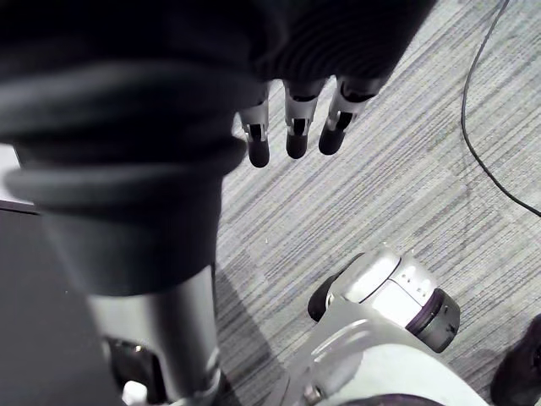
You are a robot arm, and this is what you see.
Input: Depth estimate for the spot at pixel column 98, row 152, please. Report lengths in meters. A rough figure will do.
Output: 0.05 m
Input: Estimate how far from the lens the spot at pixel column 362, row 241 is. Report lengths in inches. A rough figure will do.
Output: 23 in
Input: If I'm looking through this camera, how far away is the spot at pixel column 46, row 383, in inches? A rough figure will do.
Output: 10 in
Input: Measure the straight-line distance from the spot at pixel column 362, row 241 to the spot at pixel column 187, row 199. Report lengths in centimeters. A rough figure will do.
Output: 57 cm
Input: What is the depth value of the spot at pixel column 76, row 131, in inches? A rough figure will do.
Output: 2 in
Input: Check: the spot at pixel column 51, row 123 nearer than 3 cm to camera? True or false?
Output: False
